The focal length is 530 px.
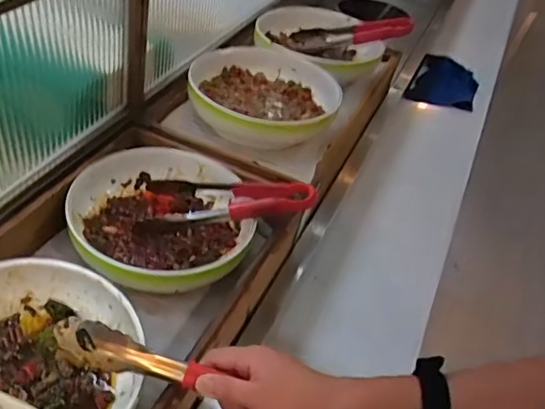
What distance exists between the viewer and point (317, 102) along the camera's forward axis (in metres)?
0.95

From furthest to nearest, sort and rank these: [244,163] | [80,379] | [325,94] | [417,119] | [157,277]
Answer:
[417,119], [325,94], [244,163], [157,277], [80,379]

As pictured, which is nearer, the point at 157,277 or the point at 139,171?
the point at 157,277

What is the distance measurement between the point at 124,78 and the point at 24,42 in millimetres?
165

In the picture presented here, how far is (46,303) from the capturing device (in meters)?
0.57

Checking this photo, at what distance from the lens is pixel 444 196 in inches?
63.27

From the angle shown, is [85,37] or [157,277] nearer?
[157,277]

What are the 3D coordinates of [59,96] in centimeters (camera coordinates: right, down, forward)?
(-35.2, -18.0, 83.1)

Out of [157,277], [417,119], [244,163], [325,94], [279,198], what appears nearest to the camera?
[157,277]

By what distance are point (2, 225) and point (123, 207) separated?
7.11 inches

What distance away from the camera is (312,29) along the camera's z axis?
45.25 inches

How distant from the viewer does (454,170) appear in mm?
1590

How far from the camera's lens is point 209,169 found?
2.556 feet

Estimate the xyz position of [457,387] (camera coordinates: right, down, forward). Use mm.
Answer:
(149, 152, 475)

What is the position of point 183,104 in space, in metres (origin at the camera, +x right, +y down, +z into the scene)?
(-0.153, -0.170, 0.886)

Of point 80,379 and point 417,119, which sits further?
point 417,119

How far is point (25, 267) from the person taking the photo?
55.9 centimetres

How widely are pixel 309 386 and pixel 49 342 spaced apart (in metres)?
0.24

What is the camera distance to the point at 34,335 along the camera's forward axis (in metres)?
0.55

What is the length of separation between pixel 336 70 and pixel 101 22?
442 millimetres

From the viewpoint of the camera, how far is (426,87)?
1.52 m

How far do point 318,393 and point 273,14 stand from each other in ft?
2.79

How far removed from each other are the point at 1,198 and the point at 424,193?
1.23 m
